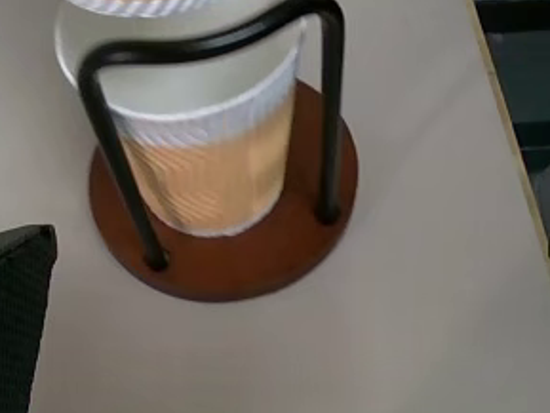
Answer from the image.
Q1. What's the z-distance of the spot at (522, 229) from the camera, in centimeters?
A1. 28.7 cm, roughly.

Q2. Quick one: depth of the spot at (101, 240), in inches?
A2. The camera is 11.3 in from the spot at (101, 240).

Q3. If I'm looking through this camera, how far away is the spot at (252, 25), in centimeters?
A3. Close to 16.8 cm.

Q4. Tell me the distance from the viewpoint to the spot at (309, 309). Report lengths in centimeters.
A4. Depth: 27.5 cm.

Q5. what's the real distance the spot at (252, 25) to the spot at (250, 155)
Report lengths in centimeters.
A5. Approximately 5.6 cm.

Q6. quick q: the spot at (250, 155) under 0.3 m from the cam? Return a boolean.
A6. True

